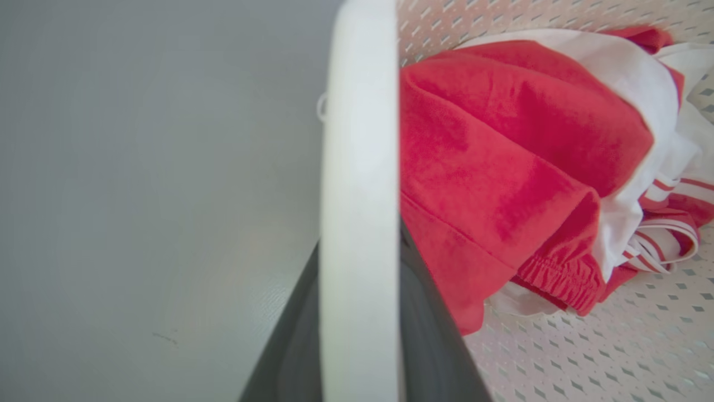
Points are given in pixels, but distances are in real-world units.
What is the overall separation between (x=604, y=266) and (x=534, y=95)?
4.28 inches

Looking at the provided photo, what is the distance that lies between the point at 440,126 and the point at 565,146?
0.061 meters

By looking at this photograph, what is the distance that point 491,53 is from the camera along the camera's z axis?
0.123m

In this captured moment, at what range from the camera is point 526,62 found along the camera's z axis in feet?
0.385

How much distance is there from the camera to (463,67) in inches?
4.26

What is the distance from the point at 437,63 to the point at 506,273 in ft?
0.288

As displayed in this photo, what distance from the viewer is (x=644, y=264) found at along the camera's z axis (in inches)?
6.41

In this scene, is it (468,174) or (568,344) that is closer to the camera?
(468,174)

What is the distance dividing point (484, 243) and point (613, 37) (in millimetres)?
120

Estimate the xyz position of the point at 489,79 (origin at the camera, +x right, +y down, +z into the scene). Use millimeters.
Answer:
(53, -45, 107)

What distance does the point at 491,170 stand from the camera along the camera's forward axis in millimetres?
109

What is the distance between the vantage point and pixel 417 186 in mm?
104

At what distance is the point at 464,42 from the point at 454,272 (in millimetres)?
113

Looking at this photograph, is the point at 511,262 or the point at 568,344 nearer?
the point at 511,262

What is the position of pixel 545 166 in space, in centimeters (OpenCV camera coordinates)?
(7.8, -1.0, 11.0)

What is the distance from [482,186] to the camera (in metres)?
0.108

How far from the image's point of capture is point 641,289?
174mm

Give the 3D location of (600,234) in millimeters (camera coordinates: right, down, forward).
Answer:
(132, 23, 142)

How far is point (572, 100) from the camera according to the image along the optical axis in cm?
10.8

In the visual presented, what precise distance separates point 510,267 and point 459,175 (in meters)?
0.040
